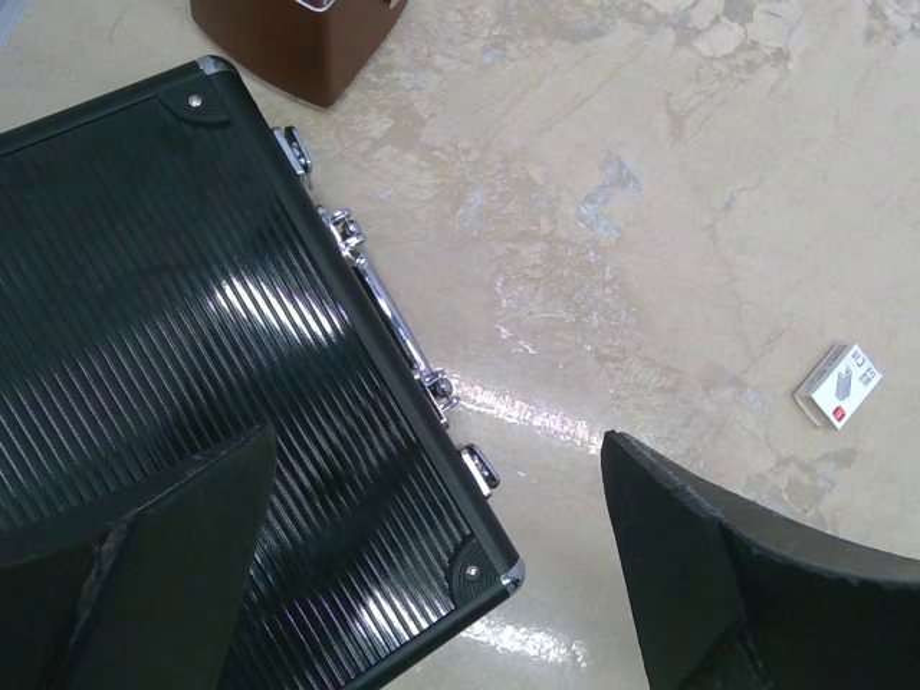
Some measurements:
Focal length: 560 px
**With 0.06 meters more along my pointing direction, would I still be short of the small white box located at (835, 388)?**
yes

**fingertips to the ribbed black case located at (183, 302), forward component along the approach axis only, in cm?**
9.9 centimeters

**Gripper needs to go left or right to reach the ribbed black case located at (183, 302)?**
left

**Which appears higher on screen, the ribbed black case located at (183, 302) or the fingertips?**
the ribbed black case located at (183, 302)

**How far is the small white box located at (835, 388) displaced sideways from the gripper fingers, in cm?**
25.0 centimeters right

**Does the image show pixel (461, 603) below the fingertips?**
yes

